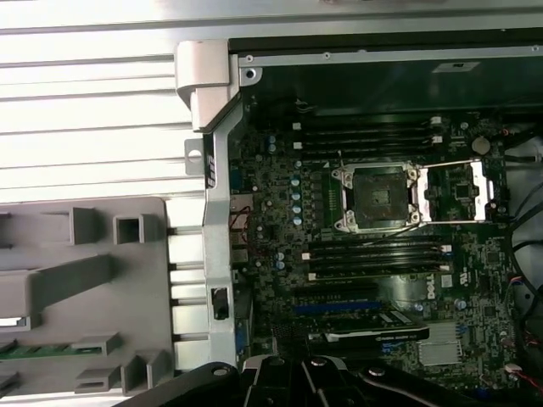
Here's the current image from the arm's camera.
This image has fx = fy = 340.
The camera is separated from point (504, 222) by 36.6 centimetres.
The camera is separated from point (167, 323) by 37.1 centimetres.
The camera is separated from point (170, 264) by 37.8 centimetres.
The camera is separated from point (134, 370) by 34.2 centimetres.
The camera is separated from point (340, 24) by 39.1 centimetres.
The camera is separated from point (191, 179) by 38.1 centimetres.
